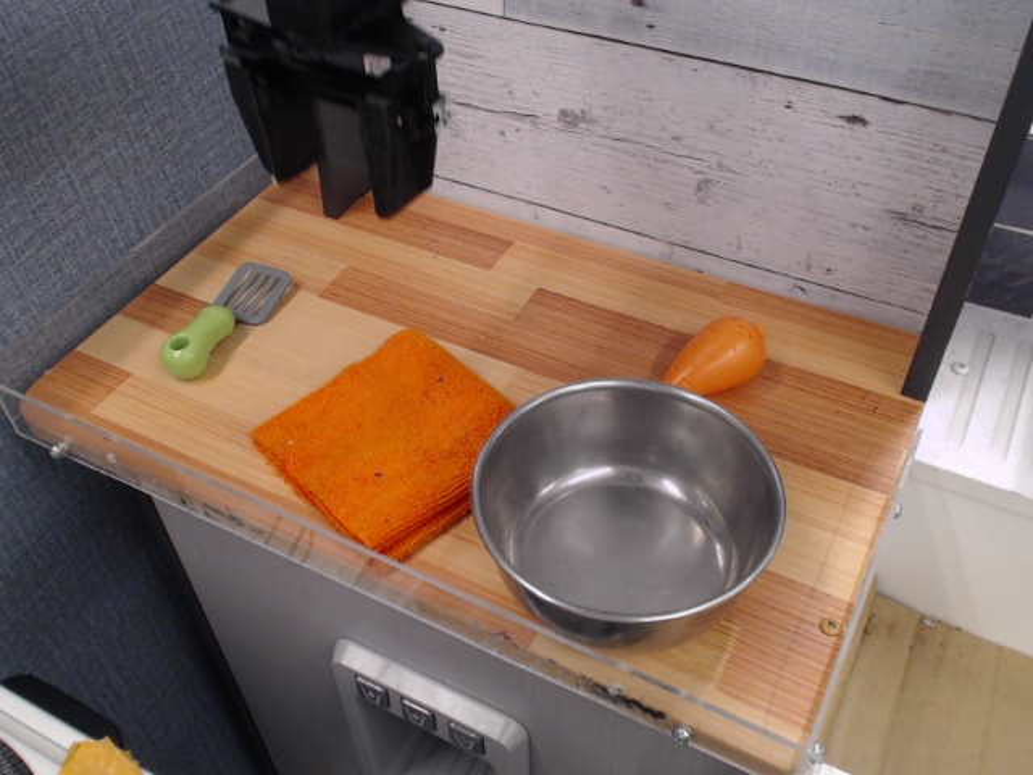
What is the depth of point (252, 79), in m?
0.362
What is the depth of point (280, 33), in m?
0.338
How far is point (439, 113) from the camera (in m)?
0.338
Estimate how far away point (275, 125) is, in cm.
38.0
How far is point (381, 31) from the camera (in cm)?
33.3
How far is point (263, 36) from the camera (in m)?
0.365
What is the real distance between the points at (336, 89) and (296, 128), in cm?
4.5
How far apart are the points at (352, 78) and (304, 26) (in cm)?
2.5
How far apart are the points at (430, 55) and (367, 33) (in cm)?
2.8
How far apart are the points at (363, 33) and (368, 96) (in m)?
0.022
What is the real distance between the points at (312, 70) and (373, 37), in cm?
3.7
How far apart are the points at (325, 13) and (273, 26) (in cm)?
2.5
